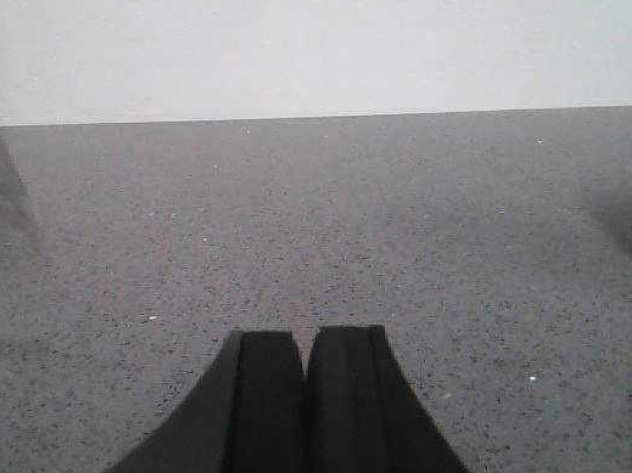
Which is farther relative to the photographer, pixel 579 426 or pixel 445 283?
pixel 445 283

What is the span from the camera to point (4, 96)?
68.1 cm

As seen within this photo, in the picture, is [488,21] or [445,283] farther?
[488,21]

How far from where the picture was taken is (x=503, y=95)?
0.666 m

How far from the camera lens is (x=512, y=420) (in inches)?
9.90

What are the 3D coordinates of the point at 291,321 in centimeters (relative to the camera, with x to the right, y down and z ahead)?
(-1.3, 4.5, 31.7)

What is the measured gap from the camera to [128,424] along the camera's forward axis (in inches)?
10.01

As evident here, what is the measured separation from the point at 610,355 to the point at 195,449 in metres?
0.261

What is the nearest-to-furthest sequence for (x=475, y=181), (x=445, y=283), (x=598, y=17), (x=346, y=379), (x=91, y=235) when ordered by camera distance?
(x=346, y=379), (x=445, y=283), (x=91, y=235), (x=475, y=181), (x=598, y=17)

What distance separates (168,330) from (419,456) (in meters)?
0.250

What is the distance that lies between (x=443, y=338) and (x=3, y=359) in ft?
0.710

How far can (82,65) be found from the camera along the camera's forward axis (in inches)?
26.13

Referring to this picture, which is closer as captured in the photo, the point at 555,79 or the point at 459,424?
the point at 459,424

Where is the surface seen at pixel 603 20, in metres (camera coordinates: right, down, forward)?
(0.298, -0.225, 0.629)

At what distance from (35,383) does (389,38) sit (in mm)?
505

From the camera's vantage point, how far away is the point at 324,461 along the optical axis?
78 millimetres

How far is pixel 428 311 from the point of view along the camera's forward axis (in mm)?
323

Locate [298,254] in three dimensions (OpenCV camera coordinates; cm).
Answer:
(-1.1, 1.2, 38.3)

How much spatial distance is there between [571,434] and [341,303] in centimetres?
13.0

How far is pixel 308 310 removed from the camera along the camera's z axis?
32.5 centimetres

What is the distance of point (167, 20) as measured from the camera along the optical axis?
641 millimetres

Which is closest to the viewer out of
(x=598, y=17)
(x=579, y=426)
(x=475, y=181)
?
(x=579, y=426)

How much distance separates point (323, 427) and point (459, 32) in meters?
0.624
